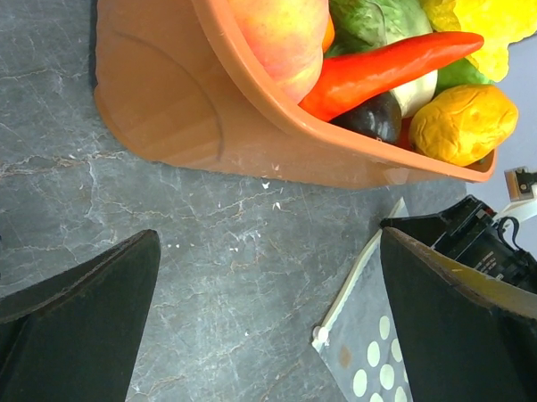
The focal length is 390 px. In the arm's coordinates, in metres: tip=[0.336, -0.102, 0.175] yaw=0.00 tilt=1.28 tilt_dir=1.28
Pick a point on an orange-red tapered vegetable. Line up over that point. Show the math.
Orange-red tapered vegetable: pixel (359, 76)
Spot straight below the gripper: (102, 266)
Offset right in the picture ≈ 0.083 m
Offset up in the picture ≈ 0.110 m
Picture right, in the arm's axes = (cos(yaw), sin(yaw)) = (cos(0.00), sin(0.00)) = (1.000, 0.000)
Picture up, in the arm's axes = (-sin(yaw), cos(yaw)) = (0.000, 1.000)
Move = offset right × picture right + offset up × picture up = 0.083 × (1.000, 0.000) + 0.110 × (0.000, 1.000) = (0.083, 0.110) m
Target = tip + move = (0.336, -0.102) + (0.083, 0.110) = (0.419, 0.008) m
Length of the move = √(0.083² + 0.110²) = 0.138 m
Lined up before the move (within 0.02 m)? 0.138 ≥ 0.02, so no
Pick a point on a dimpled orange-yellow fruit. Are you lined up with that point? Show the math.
Dimpled orange-yellow fruit: pixel (465, 123)
Spot straight below the gripper: (102, 266)
Offset right in the picture ≈ 0.190 m
Offset up in the picture ≈ 0.106 m
Picture right, in the arm's axes = (cos(yaw), sin(yaw)) = (cos(0.00), sin(0.00)) = (1.000, 0.000)
Picture up, in the arm's axes = (-sin(yaw), cos(yaw)) = (0.000, 1.000)
Move = offset right × picture right + offset up × picture up = 0.190 × (1.000, 0.000) + 0.106 × (0.000, 1.000) = (0.190, 0.106) m
Target = tip + move = (0.336, -0.102) + (0.190, 0.106) = (0.526, 0.004) m
Length of the move = √(0.190² + 0.106²) = 0.218 m
Lined up (within 0.02 m)? 0.218 ≥ 0.02, so no
